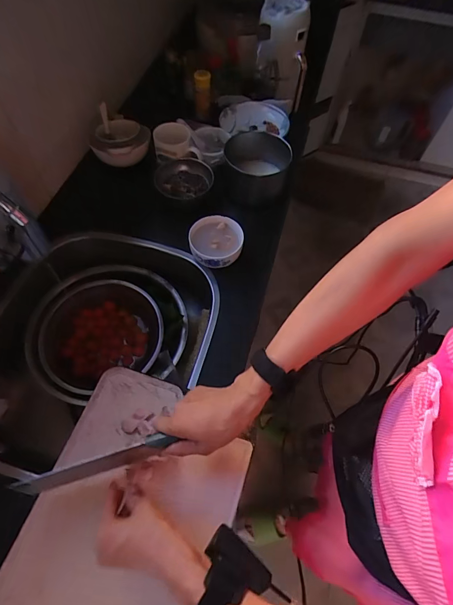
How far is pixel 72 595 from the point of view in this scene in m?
0.428

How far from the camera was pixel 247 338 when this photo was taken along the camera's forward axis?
624 mm

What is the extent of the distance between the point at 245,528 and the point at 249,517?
0.113 feet

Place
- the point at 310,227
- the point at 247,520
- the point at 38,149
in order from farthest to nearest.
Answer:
the point at 310,227 → the point at 247,520 → the point at 38,149

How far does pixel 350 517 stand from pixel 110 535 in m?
0.323

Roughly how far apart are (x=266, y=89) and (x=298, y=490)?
1332mm

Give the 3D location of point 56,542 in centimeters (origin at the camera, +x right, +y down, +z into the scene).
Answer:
(-22.2, 31.2, 44.5)

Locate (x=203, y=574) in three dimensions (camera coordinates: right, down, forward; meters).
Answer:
(-0.021, 0.253, 0.319)

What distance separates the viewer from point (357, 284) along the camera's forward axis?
0.359 meters

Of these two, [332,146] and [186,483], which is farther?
[332,146]

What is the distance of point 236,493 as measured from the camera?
19.13 inches

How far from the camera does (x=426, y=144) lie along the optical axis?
2118 mm

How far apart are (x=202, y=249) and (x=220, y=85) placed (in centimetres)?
61.2

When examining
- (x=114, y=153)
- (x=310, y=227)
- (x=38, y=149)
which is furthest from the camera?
(x=310, y=227)

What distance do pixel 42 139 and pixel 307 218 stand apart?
150.7cm

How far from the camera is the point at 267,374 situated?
1.281 feet

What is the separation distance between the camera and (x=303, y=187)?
1899 mm

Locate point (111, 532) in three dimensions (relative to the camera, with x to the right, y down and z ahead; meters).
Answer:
(-0.119, 0.238, 0.353)

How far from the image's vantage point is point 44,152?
664 millimetres

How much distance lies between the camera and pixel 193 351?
0.682 meters

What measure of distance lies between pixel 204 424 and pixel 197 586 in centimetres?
14.8

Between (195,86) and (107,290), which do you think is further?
(195,86)

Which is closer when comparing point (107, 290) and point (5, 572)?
point (5, 572)
